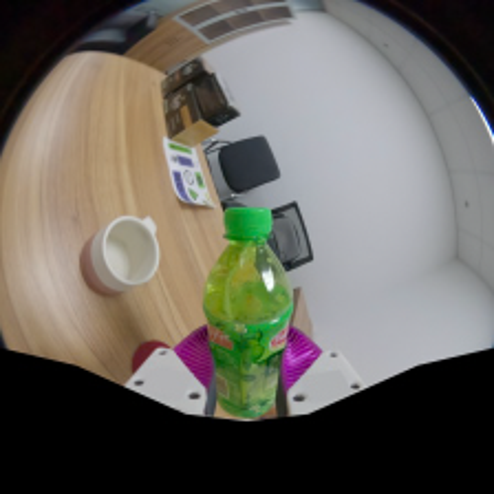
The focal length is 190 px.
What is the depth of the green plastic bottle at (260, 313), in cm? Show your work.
Real size ≈ 4.3 cm
Endpoints: (206, 313), (290, 313)
Size in pixels = 290 − 206 = 84 px
Depth = focal length × real size / size in pixels = 190 × 4.3 / 84 = 9.7 cm
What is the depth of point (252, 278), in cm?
9.1
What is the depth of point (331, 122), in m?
1.219
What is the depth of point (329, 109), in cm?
118.5
